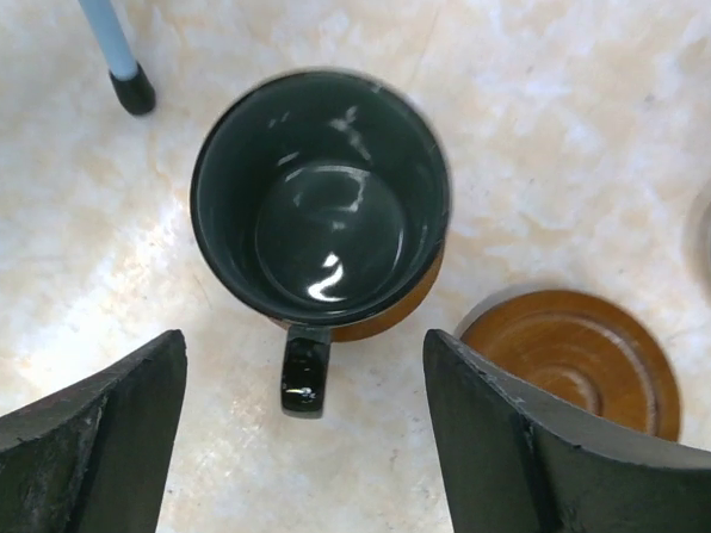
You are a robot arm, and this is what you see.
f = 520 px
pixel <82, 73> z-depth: 11.1 inches.
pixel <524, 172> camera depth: 10.9 inches.
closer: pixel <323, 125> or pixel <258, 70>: Pixel <323, 125>.
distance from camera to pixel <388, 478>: 10.0 inches.
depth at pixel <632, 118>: 11.0 inches.
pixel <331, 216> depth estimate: 10.4 inches.
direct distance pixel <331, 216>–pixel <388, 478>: 5.3 inches.
